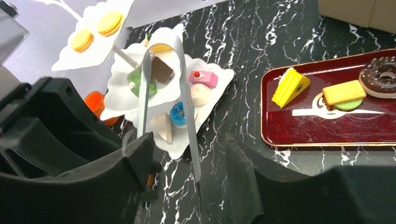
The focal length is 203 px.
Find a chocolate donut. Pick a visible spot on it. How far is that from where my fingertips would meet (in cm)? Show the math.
Where the fingertips would meet: pixel (187, 138), depth: about 14.9 cm
Chocolate donut: pixel (379, 79), depth: about 31.5 cm
Forward = object depth - fingertip depth = 31.5 - 14.9 = 16.6 cm
Right of the fingertips: about 29.2 cm
Down from the fingertips: about -7.2 cm
Straight-line distance = sqrt(forward^2 + right^2 + down^2) = sqrt(16.6^2 + 29.2^2 + (-7.2)^2) = 34.4 cm
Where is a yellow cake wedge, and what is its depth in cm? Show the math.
Location: (289, 86)
Edges: (275, 103), (301, 74)
Apparent size = sqrt((301 - 275)^2 + (103 - 74)^2) = 39 px
Real size: about 7.2 cm
Distance from the camera = focal length * real size / apparent size = 203 * 7.2 / 39 = 37.5 cm
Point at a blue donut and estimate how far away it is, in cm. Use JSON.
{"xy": [179, 114], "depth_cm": 48.1}
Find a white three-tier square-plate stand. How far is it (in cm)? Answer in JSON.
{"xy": [119, 95], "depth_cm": 43.7}
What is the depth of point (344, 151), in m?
0.33
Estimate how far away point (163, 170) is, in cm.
47.6
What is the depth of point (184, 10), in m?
0.71
